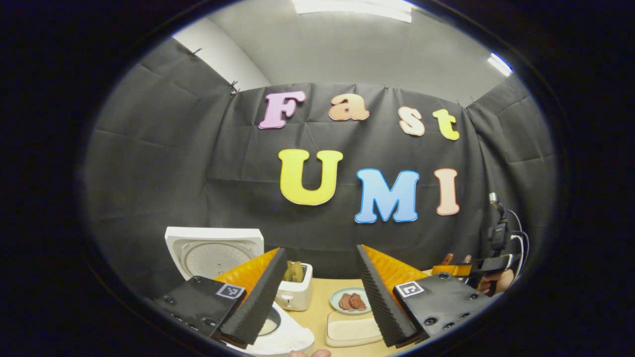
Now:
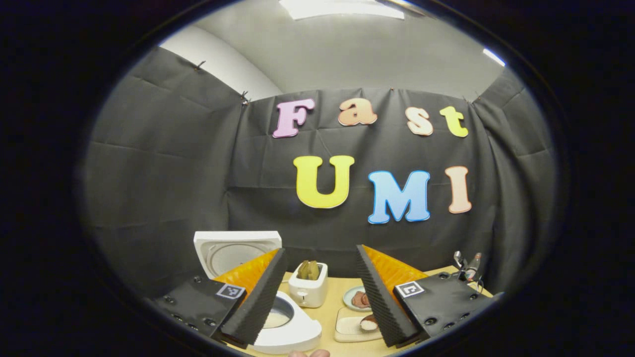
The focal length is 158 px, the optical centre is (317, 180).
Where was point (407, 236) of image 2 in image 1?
[393, 236]
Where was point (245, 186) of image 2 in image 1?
[226, 178]
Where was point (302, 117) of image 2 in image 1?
[291, 109]
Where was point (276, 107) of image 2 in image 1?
[265, 98]
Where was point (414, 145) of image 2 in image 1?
[405, 144]
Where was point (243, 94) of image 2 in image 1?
[232, 83]
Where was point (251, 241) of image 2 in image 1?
[229, 239]
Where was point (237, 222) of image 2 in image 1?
[215, 218]
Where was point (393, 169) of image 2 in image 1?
[383, 167]
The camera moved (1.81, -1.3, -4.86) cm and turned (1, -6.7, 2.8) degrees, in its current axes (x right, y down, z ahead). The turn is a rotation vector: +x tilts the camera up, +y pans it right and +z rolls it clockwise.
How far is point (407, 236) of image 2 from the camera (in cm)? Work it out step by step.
Same point in image 1: (393, 236)
Lens distortion: too large to triangulate
Estimated depth: about 70.7 cm
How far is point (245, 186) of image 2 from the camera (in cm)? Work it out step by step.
Same point in image 1: (226, 178)
Lens distortion: too large to triangulate
Estimated depth: about 100.5 cm
